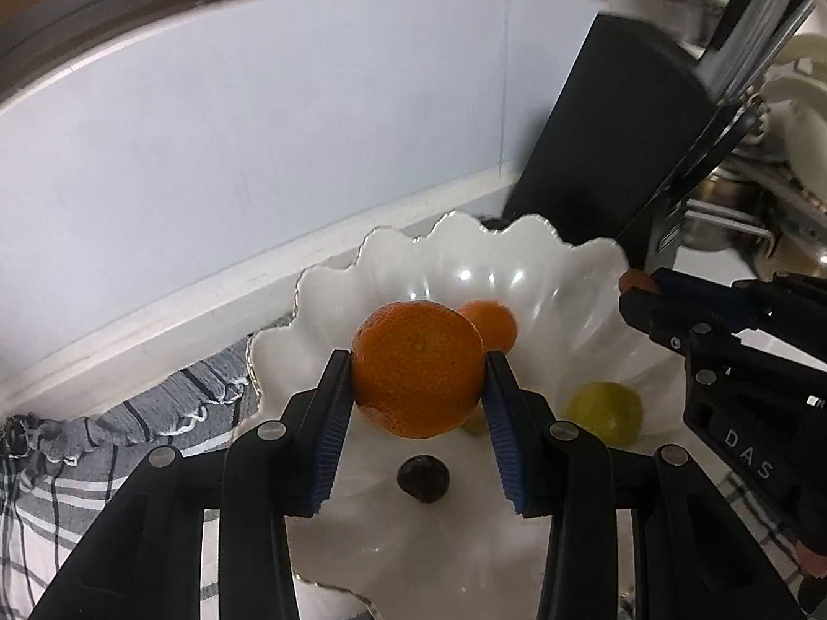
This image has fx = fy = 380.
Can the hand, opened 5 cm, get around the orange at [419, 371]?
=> yes
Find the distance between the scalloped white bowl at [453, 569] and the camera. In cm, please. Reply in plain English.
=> The z-distance from the camera to the scalloped white bowl at [453, 569] is 15.3 cm.
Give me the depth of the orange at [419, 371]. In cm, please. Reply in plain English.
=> The estimated depth of the orange at [419, 371] from the camera is 10.2 cm.
